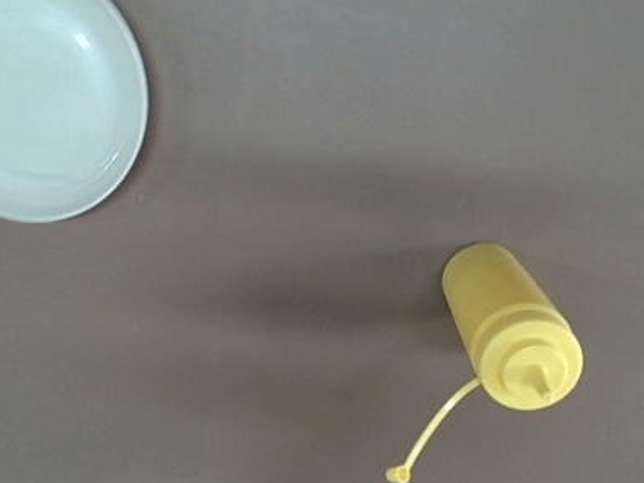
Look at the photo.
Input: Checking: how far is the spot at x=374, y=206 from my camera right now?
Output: around 537mm
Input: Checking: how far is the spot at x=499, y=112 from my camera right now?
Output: around 514mm
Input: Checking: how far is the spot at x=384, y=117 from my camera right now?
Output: around 518mm
